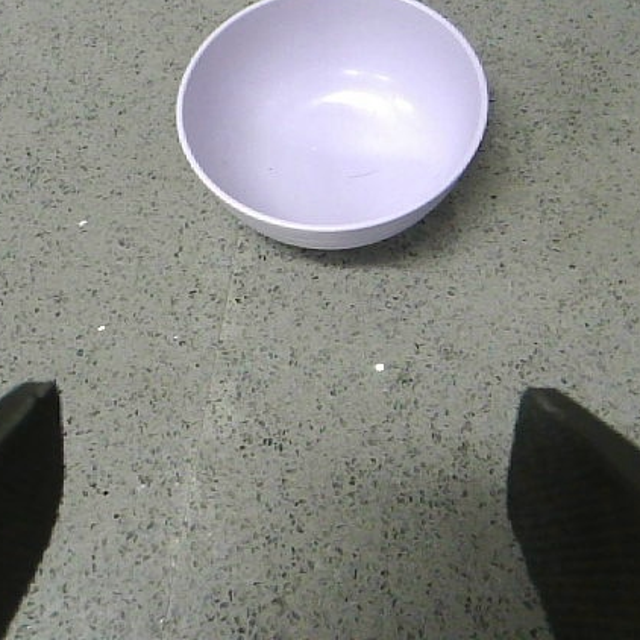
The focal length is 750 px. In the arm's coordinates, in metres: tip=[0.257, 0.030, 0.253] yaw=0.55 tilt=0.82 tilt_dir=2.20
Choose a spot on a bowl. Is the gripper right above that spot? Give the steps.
Bowl: at (332, 105)
Spot straight below the gripper: (321, 541)
Gap right in the picture ≈ 0.008 m
Gap up in the picture ≈ 0.203 m
Picture right, in the arm's axes = (cos(yaw), sin(yaw)) = (cos(0.55), sin(0.55)) = (0.853, 0.523)
Picture up, in the arm's axes = (-sin(yaw), cos(yaw)) = (-0.523, 0.853)
Move = gap right × picture right + gap up × picture up = 0.008 × (0.853, 0.523) + 0.203 × (-0.523, 0.853) = (-0.099, 0.177) m
Target = tip + move = (0.257, 0.030) + (-0.099, 0.177) = (0.158, 0.207) m
Distance to move = √((-0.099)² + 0.177²) = 0.203 m
Lined up (within 0.02 m)? 0.203 ≥ 0.02, so no
